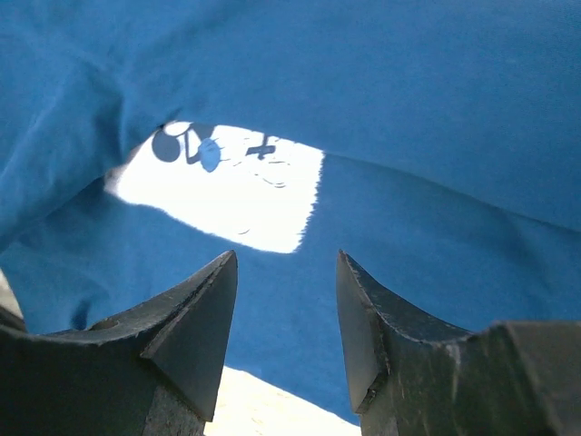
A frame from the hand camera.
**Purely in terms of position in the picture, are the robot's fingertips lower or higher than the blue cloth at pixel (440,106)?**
lower

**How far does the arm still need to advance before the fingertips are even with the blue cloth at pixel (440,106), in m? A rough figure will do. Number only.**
0.09

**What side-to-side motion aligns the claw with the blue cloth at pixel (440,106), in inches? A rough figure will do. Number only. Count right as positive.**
3

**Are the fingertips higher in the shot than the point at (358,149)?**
no

